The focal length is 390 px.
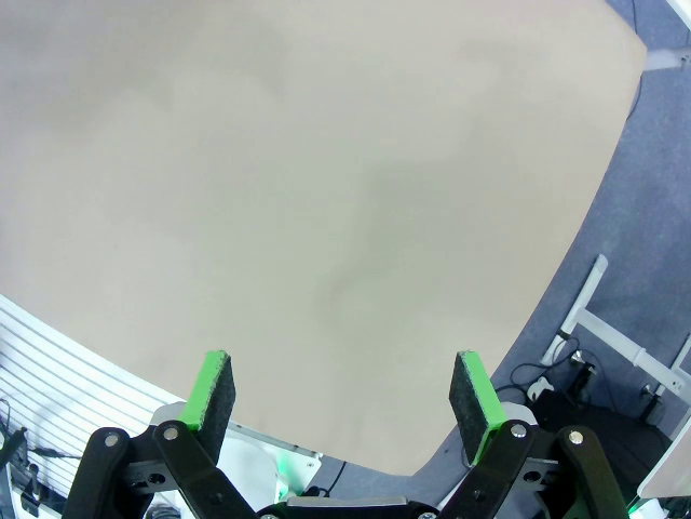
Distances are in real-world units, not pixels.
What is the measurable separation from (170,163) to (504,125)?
304mm

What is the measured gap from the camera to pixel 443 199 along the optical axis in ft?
1.123

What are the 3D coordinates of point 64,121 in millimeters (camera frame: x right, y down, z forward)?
(-268, -138, 286)

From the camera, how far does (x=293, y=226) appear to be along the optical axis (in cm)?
33.6

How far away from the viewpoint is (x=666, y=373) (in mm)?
877

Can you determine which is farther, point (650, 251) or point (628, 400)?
point (628, 400)

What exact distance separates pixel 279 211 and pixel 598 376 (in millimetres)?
1772

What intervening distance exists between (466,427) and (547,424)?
1475 mm

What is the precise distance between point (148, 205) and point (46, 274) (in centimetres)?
14.5

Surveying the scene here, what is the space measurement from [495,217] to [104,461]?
353 mm

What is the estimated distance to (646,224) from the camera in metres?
1.343

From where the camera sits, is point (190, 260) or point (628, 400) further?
point (628, 400)

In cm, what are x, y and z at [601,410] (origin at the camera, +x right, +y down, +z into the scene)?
(115.6, 64.8, 143.8)

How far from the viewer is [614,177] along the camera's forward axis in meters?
1.273

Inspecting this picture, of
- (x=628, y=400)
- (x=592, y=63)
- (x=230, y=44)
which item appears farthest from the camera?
(x=628, y=400)

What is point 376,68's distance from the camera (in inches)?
12.08

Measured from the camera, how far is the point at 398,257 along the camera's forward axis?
353mm

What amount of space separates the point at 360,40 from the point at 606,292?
5.172 feet

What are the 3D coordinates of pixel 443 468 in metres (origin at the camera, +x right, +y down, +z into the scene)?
(0.444, 0.928, 1.614)

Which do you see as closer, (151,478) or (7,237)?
(151,478)

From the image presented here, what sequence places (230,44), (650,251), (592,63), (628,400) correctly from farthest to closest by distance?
(628,400)
(650,251)
(592,63)
(230,44)

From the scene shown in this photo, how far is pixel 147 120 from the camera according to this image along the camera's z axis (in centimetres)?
29.8

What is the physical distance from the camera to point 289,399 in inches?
15.02
